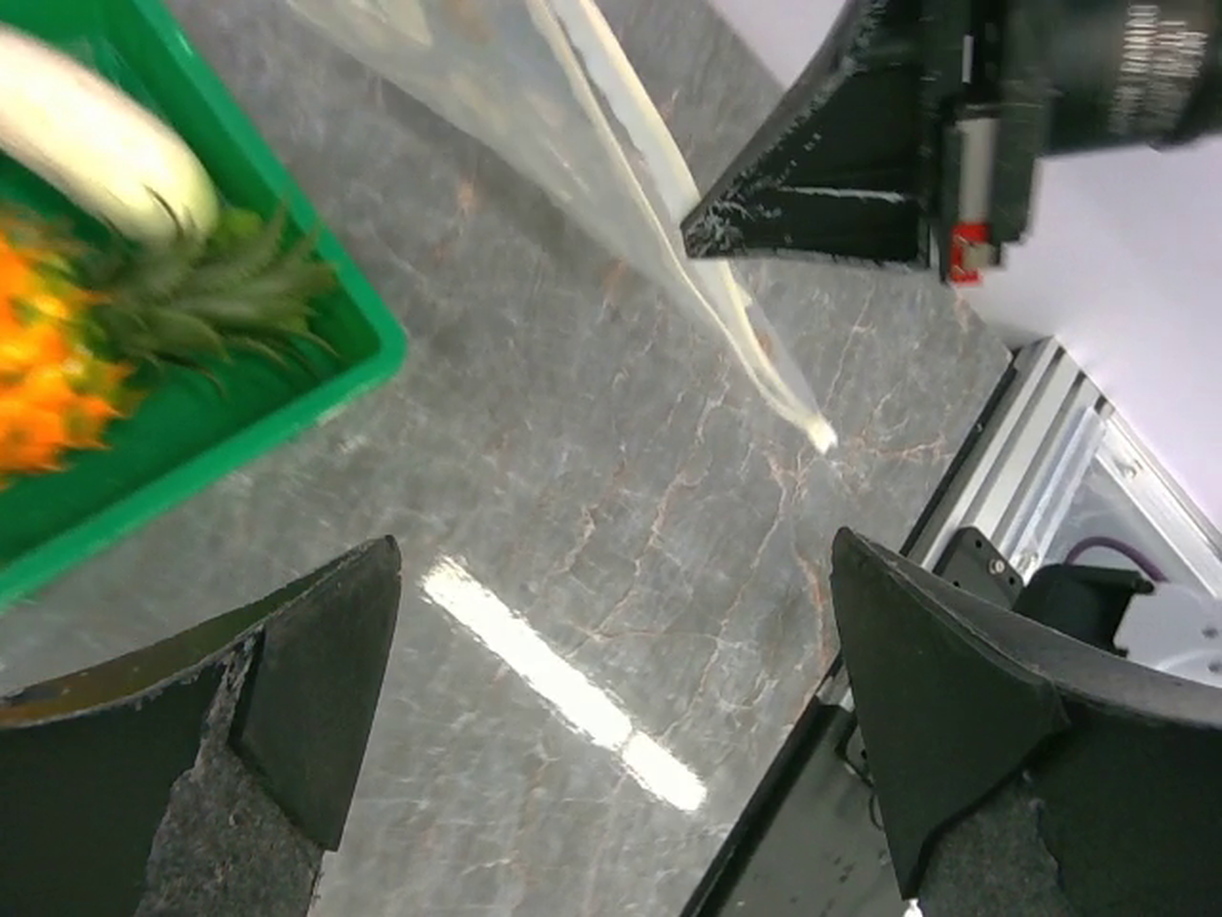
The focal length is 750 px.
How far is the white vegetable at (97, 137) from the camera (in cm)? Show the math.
Real span ~ 5.1 cm
Opposite edges: (60, 190), (128, 95)
Apparent span = sqrt((128 - 60)**2 + (190 - 95)**2) = 117 px
Depth = focal length * real span / apparent span = 750 * 5.1 / 117 = 32.7 cm
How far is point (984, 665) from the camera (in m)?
0.085
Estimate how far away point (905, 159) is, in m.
0.213
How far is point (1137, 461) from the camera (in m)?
0.654
